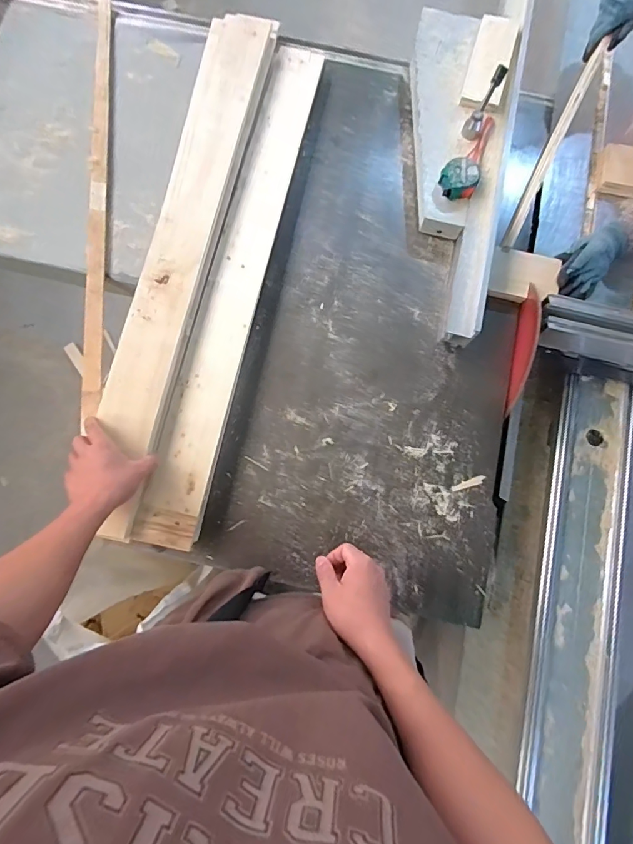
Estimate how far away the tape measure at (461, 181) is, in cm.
77.9
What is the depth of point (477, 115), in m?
0.770
